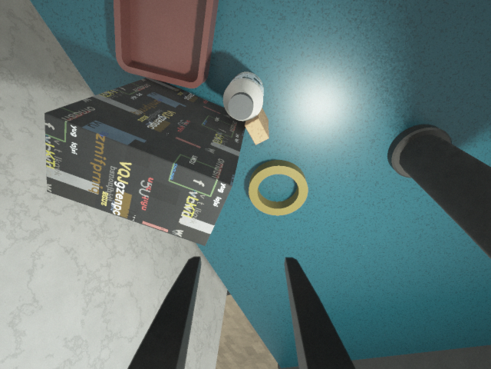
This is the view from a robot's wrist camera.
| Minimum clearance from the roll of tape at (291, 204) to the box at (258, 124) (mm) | 70 millimeters |
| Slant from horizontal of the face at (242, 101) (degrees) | 0 deg |
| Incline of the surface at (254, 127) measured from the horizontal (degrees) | 1 deg |
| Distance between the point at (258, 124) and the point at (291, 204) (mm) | 195 millimeters |
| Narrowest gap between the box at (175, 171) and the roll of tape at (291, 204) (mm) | 50 millimeters |
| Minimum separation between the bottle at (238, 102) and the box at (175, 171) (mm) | 13 millimeters |
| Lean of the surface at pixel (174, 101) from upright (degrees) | 0 deg |
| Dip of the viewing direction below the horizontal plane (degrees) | 59 deg |
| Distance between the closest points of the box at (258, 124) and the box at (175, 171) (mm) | 8 millimeters |
